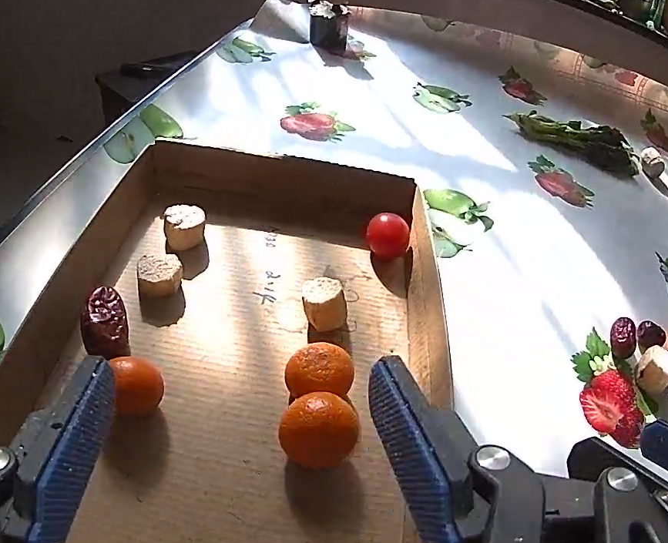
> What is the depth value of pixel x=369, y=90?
approx. 0.545 metres
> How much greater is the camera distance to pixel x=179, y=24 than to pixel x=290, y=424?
approx. 1.106 metres
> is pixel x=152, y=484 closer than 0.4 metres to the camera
yes
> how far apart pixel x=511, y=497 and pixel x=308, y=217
approx. 0.288 metres
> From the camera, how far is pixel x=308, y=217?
approx. 0.343 metres
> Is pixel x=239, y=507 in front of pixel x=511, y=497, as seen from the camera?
no
